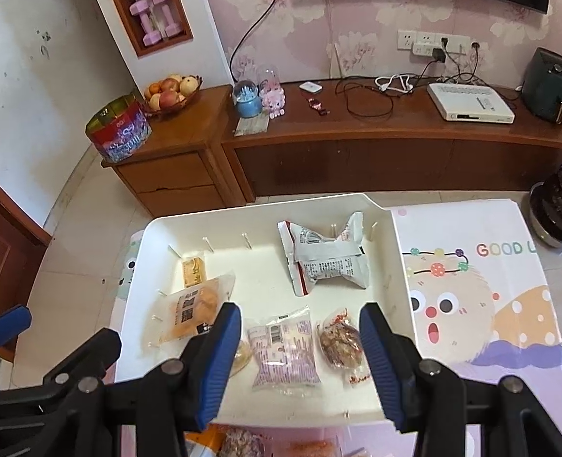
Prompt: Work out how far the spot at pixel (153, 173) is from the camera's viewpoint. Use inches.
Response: 41.7 in.

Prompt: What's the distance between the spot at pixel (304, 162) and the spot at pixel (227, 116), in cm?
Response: 35.2 cm.

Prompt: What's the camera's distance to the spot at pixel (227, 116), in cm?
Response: 108.7 cm.

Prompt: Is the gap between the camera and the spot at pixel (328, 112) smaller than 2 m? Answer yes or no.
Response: Yes.

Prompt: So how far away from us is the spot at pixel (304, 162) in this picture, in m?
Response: 1.139 m.

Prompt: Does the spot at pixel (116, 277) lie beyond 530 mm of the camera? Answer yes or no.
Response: Yes.

